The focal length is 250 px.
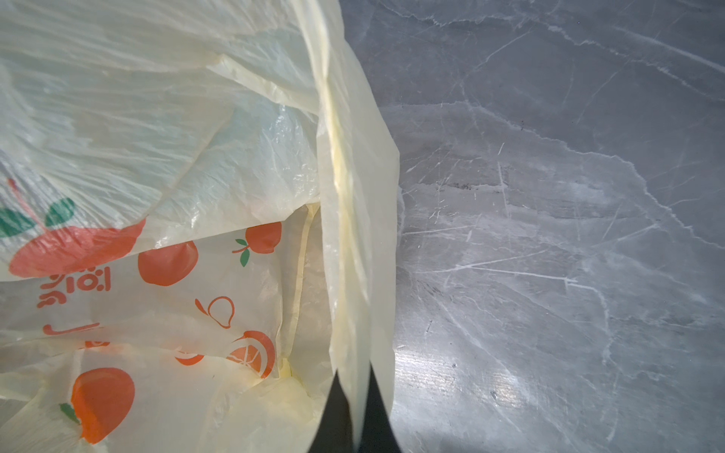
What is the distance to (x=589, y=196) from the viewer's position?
0.749 ft

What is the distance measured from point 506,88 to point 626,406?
0.927 ft

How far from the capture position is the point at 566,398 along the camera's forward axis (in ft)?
0.751

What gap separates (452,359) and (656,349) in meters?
0.162

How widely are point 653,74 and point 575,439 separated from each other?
30.4 cm

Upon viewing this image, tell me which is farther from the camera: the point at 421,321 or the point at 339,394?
the point at 421,321

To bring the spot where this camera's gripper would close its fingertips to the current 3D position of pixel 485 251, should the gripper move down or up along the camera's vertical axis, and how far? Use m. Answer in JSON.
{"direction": "up", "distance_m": 0.023}

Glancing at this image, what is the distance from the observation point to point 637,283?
0.217 meters

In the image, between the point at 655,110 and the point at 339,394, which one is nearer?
the point at 339,394

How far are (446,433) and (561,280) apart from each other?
180 millimetres

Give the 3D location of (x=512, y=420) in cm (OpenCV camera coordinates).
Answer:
(15.0, 17.6, 24.1)

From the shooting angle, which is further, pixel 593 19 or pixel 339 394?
pixel 593 19

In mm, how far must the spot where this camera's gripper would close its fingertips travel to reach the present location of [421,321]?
192

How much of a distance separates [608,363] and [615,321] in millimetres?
35

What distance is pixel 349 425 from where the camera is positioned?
6.4 centimetres

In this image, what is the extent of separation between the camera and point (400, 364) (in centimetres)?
27.2

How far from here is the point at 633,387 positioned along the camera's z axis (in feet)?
0.707

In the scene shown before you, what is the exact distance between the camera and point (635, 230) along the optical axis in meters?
0.218

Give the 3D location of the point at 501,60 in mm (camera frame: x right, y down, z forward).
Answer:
(146, -148, 252)

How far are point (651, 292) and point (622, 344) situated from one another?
0.154 ft

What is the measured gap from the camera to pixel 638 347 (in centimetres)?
21.6

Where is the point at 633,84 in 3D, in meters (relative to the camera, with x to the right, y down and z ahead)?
(0.244, -0.111, 0.221)

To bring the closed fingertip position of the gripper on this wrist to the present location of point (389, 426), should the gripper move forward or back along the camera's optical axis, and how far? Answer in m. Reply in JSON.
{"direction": "back", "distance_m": 0.033}

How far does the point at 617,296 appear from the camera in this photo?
8.68 inches

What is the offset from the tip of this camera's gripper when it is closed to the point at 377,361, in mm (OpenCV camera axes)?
(22, 75, 149)
